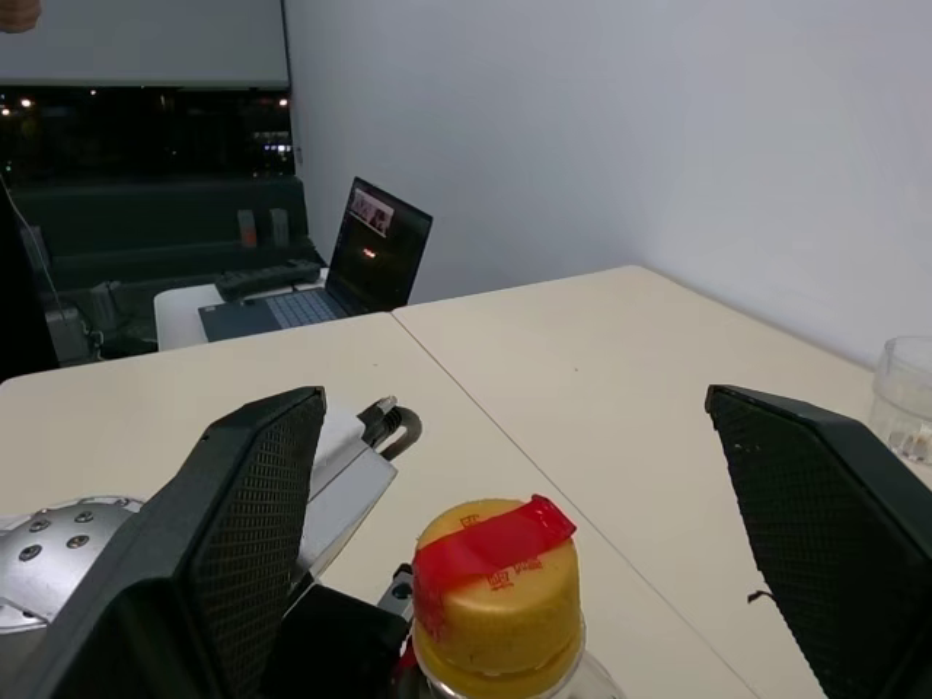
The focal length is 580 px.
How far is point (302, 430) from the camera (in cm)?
9.2
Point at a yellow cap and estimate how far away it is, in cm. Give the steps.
Pixel: (495, 590)
Endpoints: (415, 597), (578, 597)
Apparent span = 578 - 415 = 163 px
True span ≈ 3.0 cm
Depth = focal length × true span / apparent span = 580 × 3.0 / 163 = 10.7 cm
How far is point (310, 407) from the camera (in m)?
0.096
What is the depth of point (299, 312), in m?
0.985
